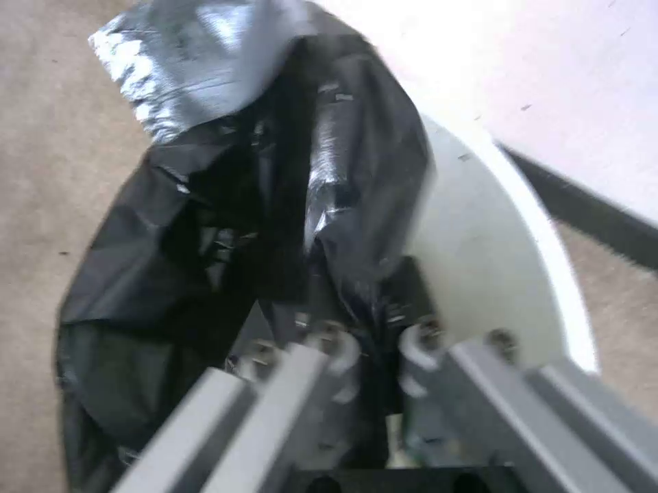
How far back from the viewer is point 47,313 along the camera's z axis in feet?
1.463

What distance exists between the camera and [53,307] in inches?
17.67

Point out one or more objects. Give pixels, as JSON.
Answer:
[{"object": "bag", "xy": [226, 225]}]
